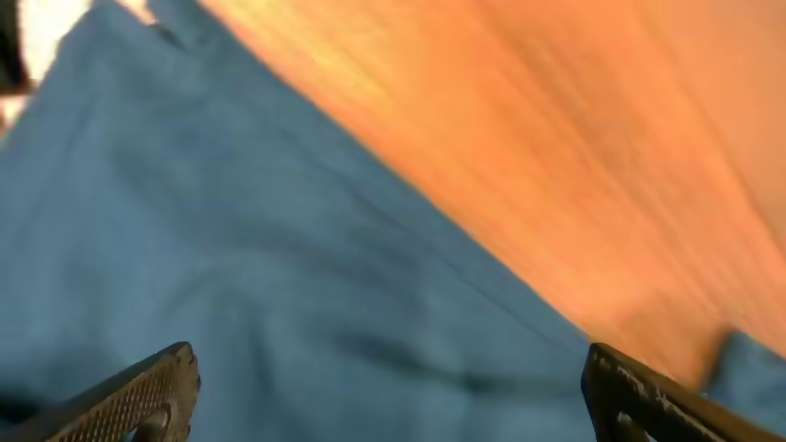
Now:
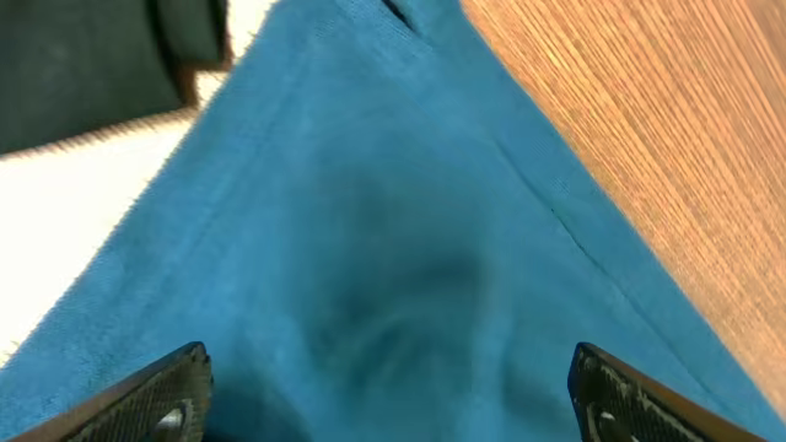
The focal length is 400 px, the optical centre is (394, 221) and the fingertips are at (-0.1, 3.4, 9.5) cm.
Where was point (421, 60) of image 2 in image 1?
[194, 72]
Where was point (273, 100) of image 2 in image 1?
[73, 116]
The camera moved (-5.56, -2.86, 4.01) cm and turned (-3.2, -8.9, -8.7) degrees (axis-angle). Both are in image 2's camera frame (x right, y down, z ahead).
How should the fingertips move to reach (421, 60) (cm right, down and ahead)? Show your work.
Match in image 1: (194, 72)
Lens distortion: small
With the camera's turn undone = (194, 72) rotated by (3.2, 8.9, 8.7) degrees = (288, 32)
Disparity in x = 288 − 421 = -133 px
Pixels from centre = 288 − 394 = -106 px
Depth = (focal length × move right − pixels from centre × move ahead) ÷ disparity = (400 × (-5.56) − (-106) × 4.01) ÷ (-133) = (-2224 − (-425.06)) ÷ (-133) = -1798.94 ÷ (-133) = 13.5 cm
Right of the camera = (x − centre x) × depth ÷ focal length = (421 − 394) × 13.5 ÷ 400 = 0.9 cm
Down from the camera = (y − centre y) × depth ÷ focal length = (60 − 221) × 13.5 ÷ 400 = -5.4 cm
From the fingertips = (right, down, depth) − fingertips = (0.9, -5.4, 13.5) − (-0.1, 3.4, 9.5) = (1.0, -8.8, 4.0) cm
Between the fingers? no
